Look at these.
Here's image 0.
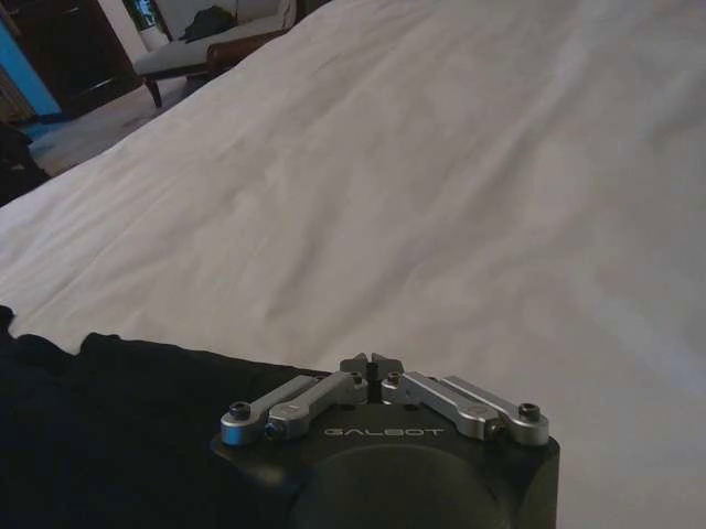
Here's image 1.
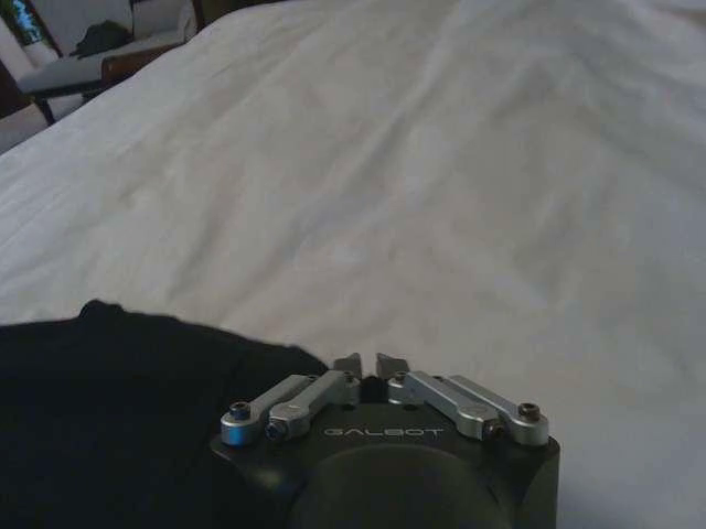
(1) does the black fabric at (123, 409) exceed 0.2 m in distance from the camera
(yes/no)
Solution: yes
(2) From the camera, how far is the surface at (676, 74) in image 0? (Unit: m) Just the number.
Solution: 0.390
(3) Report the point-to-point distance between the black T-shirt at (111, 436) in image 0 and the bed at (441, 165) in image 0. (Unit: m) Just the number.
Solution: 0.335
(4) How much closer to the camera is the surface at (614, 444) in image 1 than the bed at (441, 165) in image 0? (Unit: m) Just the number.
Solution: 0.217
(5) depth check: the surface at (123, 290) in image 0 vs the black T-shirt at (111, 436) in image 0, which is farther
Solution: surface at (123, 290) in image 0
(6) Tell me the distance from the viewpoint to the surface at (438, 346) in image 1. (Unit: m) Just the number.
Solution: 0.246
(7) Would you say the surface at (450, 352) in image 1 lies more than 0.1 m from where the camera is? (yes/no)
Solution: yes
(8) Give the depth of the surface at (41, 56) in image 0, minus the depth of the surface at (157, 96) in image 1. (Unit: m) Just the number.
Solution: 3.021
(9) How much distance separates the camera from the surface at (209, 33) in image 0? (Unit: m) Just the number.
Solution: 3.275
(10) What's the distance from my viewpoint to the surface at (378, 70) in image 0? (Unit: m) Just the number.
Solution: 0.669
